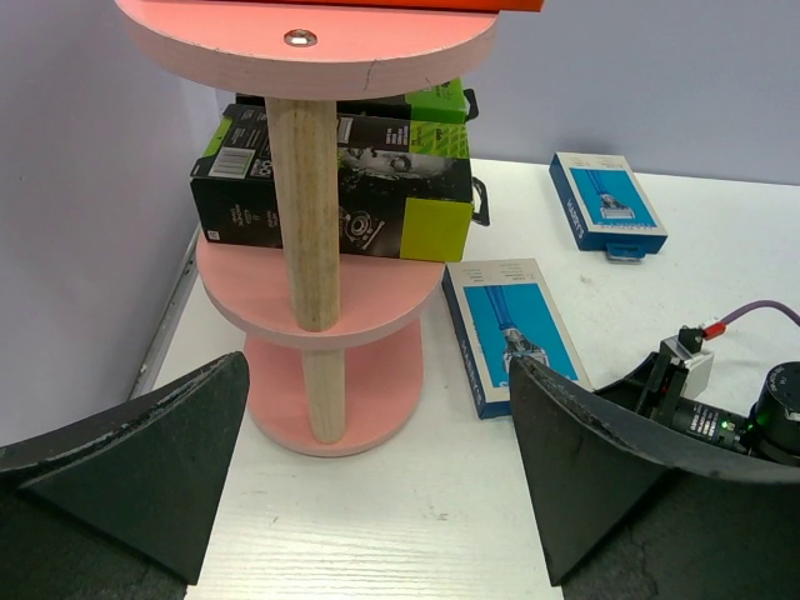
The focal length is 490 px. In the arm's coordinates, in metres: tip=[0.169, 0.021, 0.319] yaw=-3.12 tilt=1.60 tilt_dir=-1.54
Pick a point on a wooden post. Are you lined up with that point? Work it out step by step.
Wooden post: pixel (301, 125)
Going straight down, the gripper lands at: (365, 588)
Gap right in the picture ≈ -0.038 m
Gap up in the picture ≈ 0.100 m
Picture right, in the arm's axes = (cos(yaw), sin(yaw)) = (cos(-3.12), sin(-3.12)) = (-1.000, -0.022)
Picture up, in the arm's axes = (-sin(yaw), cos(yaw)) = (0.022, -1.000)
Move = gap right * picture right + gap up * picture up = -0.038 * (-1.000, -0.022) + 0.100 * (0.022, -1.000) = (0.040, -0.099) m
Target = tip + move = (0.169, 0.021) + (0.040, -0.099) = (0.209, -0.078) m
Distance to move = sqrt(0.040^2 + (-0.099)^2) = 0.107 m
Lined up (within 0.02 m)? 0.107 >= 0.02, so no
